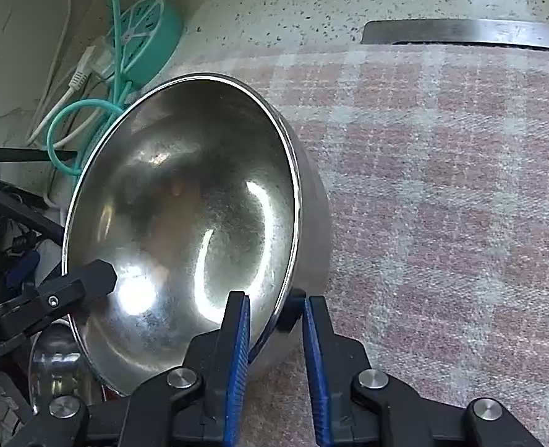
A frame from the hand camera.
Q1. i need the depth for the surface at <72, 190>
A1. About 38.8 centimeters.

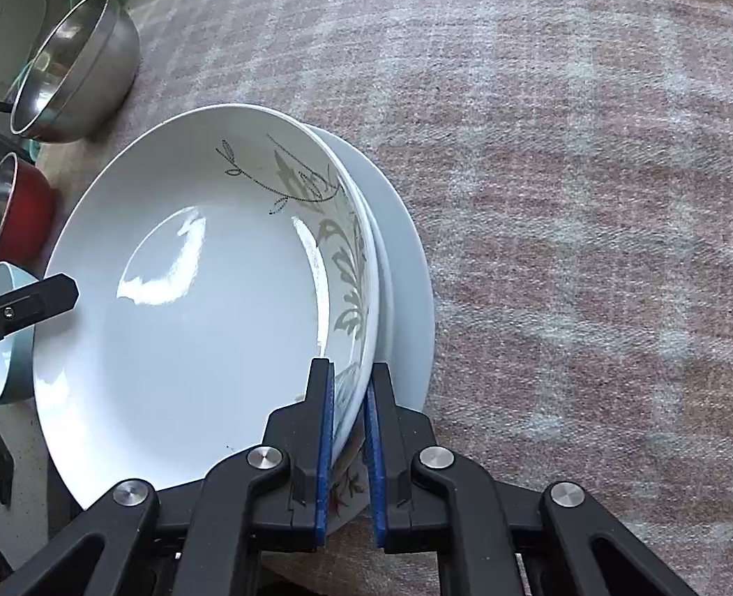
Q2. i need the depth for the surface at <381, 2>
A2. About 20.8 centimeters.

